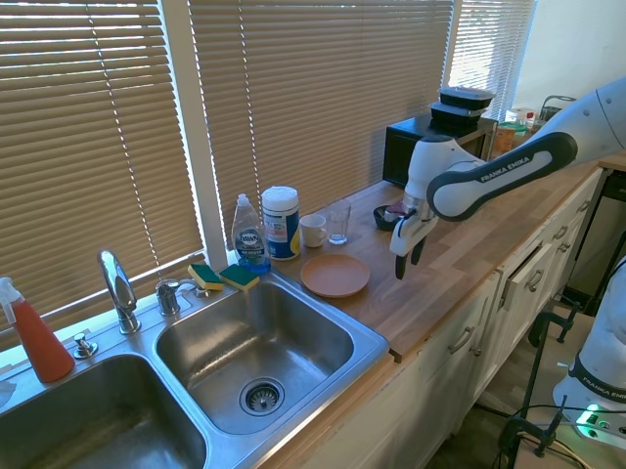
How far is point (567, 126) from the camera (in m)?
0.64
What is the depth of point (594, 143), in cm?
63.4
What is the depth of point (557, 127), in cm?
64.9
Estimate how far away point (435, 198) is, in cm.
75.6
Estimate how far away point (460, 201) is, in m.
0.73
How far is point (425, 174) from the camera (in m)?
0.84
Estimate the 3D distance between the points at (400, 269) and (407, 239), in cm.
11.0
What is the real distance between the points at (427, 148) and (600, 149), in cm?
29.3
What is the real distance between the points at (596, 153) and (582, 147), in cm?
3.1
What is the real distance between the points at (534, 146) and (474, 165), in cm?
14.5
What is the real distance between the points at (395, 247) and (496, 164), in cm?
28.5
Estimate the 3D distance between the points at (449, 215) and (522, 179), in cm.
14.0
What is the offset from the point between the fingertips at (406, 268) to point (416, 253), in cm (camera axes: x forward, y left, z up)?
1.3, -2.9, 3.7
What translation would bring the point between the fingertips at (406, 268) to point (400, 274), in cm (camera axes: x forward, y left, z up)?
-4.2, 2.5, -1.1
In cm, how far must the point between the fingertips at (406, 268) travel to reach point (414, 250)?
5.3
